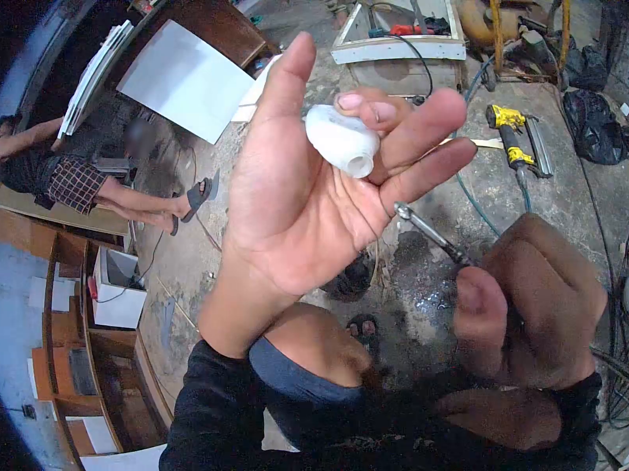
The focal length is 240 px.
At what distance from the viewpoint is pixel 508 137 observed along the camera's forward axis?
469 millimetres

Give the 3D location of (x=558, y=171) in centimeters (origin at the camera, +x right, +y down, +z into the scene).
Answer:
(65.5, -18.5, 38.2)

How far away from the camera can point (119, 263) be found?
5.286ft

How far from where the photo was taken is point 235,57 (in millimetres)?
1064

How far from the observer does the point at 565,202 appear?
363 mm

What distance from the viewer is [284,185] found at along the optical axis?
0.344 feet

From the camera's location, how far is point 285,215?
4.31 inches

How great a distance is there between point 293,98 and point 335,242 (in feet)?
0.246

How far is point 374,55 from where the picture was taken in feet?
1.719

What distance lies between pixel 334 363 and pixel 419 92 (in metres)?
0.758

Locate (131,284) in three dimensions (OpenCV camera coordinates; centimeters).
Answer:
(-148.6, 37.6, 150.1)

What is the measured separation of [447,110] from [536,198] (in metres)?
0.384

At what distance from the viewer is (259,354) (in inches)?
9.35

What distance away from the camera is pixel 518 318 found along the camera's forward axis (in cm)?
9.3

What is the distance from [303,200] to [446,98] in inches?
30.00

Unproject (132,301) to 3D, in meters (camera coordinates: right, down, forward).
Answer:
(-1.243, 0.426, 1.242)
